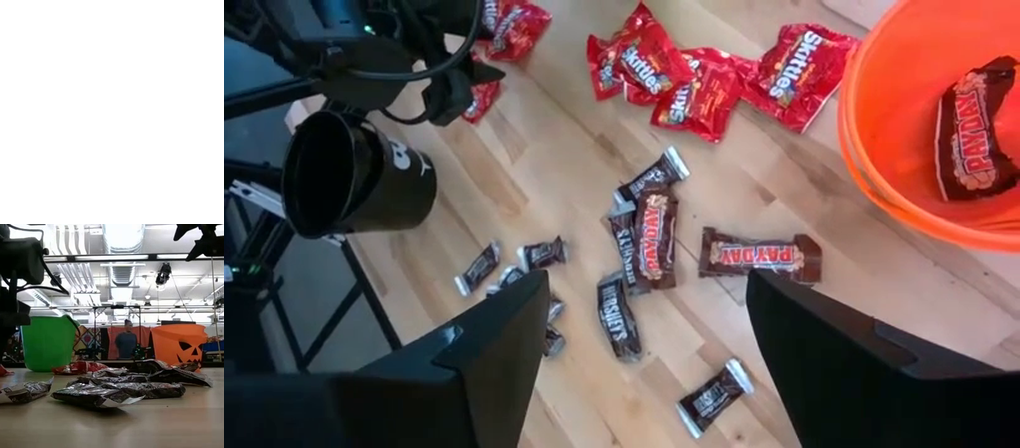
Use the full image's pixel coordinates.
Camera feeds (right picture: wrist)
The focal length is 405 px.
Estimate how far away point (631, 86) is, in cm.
38.2
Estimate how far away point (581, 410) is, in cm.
40.3
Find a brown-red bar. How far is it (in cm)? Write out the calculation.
Pixel: (969, 129)
Edge pixels: (976, 68), (977, 199)
Apparent size = √((977 − 976)² + (199 − 68)²) = 131 px
Real size ≈ 8.7 cm
Depth = focal length × real size / apparent size = 405 × 8.7 / 131 = 26.9 cm
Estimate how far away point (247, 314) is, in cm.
227.6
